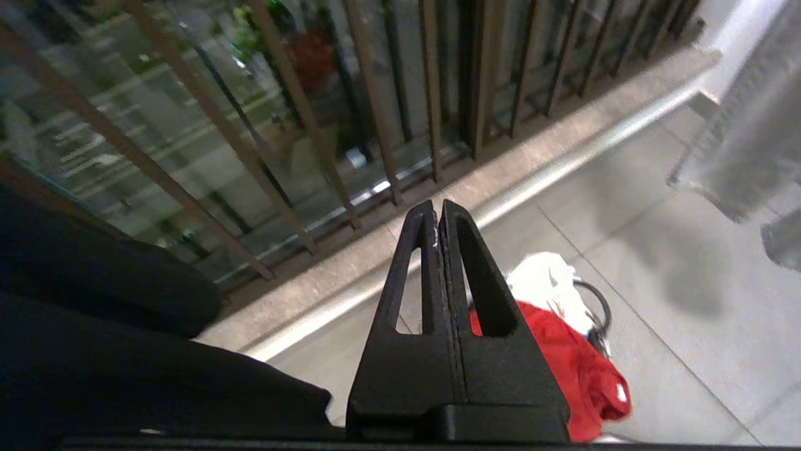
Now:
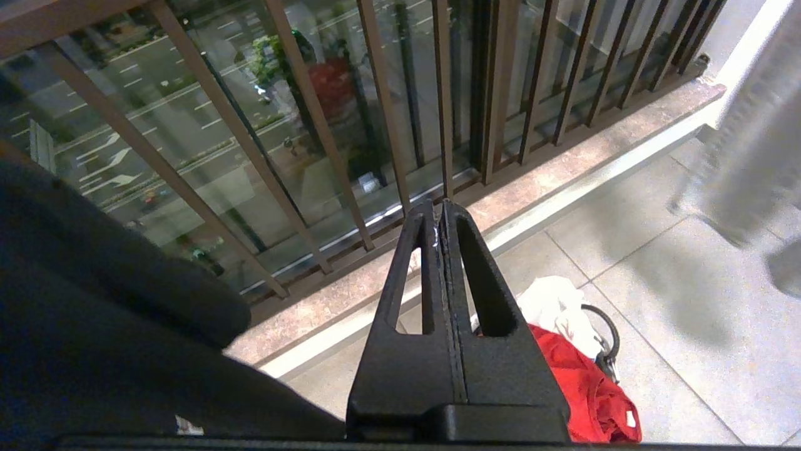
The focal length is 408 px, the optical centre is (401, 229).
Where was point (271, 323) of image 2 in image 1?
[259, 306]
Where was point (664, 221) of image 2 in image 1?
[658, 193]
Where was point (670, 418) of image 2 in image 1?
[659, 389]
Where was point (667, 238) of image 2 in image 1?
[661, 211]
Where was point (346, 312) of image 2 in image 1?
[335, 293]
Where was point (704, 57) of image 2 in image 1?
[700, 22]
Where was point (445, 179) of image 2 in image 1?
[433, 154]
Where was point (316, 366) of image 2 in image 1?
[306, 347]
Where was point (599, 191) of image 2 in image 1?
[591, 164]
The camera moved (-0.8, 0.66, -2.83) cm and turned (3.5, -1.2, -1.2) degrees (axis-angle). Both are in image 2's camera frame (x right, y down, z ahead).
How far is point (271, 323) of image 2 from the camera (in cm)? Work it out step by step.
Match in image 1: (259, 306)
Lens distortion: small
Without the rotation = (259, 306) rotated by (-3.5, 1.2, 1.2) degrees = (265, 329)
Shift in x = 265 - 271 = -6 px, too small to triangulate
Depth ~ 106.7 cm
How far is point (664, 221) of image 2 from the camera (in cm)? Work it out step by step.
Match in image 1: (658, 193)
Lens distortion: small
Without the rotation = (658, 193) rotated by (-3.5, 1.2, 1.2) degrees = (670, 223)
Shift in x = 670 - 664 = 6 px, too small to triangulate
Depth ~ 137.1 cm
